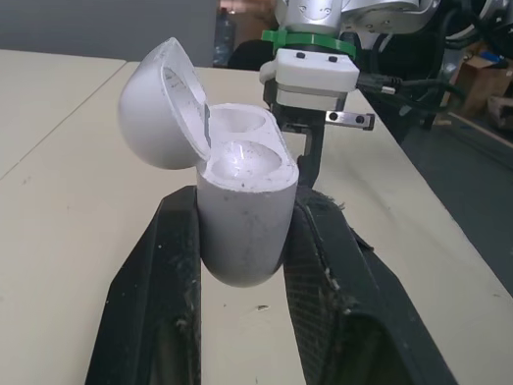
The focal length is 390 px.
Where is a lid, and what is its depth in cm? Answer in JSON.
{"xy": [163, 109], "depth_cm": 7.0}
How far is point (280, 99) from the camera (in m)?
0.25
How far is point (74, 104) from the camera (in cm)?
47.5
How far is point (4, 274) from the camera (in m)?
0.24
